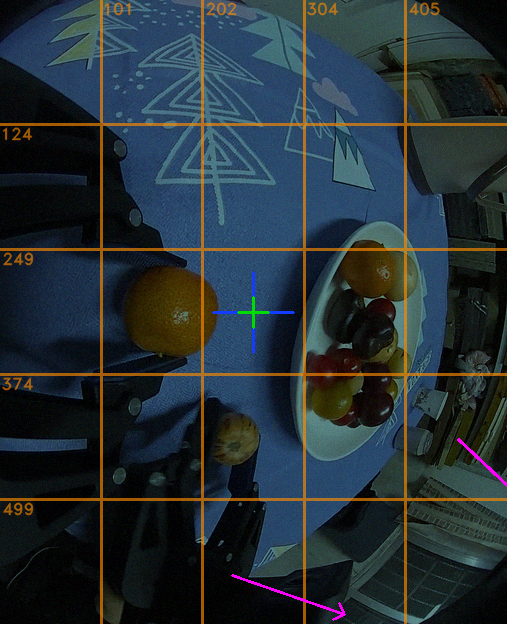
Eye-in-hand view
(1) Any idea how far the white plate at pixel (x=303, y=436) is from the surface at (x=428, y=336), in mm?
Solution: 465
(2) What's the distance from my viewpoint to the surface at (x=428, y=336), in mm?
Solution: 426
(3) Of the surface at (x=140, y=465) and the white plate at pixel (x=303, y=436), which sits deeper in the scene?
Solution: white plate at pixel (x=303, y=436)
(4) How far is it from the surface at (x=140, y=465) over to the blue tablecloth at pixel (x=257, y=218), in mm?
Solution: 164
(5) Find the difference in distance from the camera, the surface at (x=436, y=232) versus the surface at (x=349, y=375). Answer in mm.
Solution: 199
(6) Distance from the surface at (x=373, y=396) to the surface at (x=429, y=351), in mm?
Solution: 420
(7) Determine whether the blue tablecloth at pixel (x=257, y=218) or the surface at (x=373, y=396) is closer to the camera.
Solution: blue tablecloth at pixel (x=257, y=218)
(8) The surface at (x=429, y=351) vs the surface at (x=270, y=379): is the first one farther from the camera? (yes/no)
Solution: Yes.
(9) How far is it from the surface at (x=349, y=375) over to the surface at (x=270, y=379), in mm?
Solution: 70
